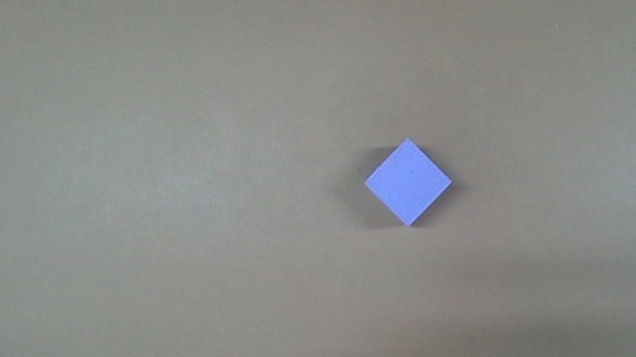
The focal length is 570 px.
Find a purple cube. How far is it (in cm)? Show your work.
Location: (409, 182)
Endpoints: (385, 204), (430, 160)
Span in the image = sqrt((430 - 385)^2 + (204 - 160)^2) = 63 px
Actual span: about 6.0 cm
Depth = focal length * actual span / span in the image = 570 * 6.0 / 63 = 54.3 cm
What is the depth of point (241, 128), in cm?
60.0
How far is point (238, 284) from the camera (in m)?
0.607
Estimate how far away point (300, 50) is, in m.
0.598
